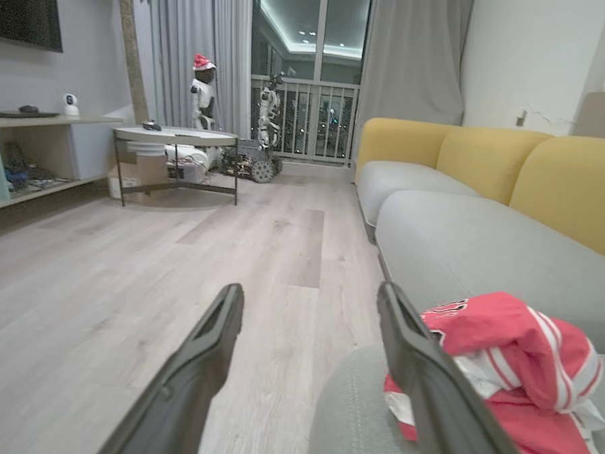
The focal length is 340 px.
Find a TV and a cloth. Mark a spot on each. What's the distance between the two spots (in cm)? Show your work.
TV: at (12, 19), depth ≈ 174.5 cm
Cloth: at (527, 359), depth ≈ 28.4 cm
Offset in the image plane ≈ 220.5 cm
Depth offset = 174.5 − 28.4 = 146.1 cm
Total distance = √(offset in the image plane² + depth offset²) = √(220.5² + 146.1²) = 264.5 cm
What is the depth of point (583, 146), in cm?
123.4
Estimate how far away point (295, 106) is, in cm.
388.4
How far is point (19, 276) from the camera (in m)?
1.266
